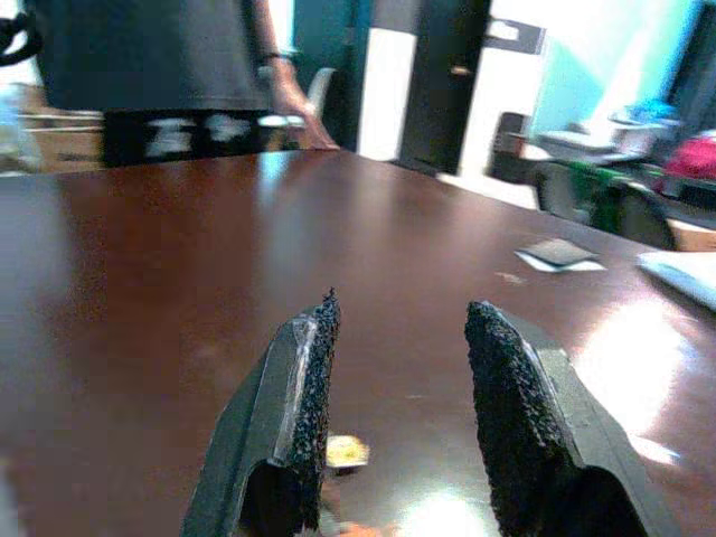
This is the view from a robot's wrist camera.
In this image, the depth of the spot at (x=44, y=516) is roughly 7.4in.
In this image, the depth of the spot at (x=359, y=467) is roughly 8.9in.
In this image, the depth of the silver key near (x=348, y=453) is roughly 9.2in.
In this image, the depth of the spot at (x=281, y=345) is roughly 3.5in.
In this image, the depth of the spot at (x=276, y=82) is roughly 35.0in.
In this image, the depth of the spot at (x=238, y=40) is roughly 32.3in.
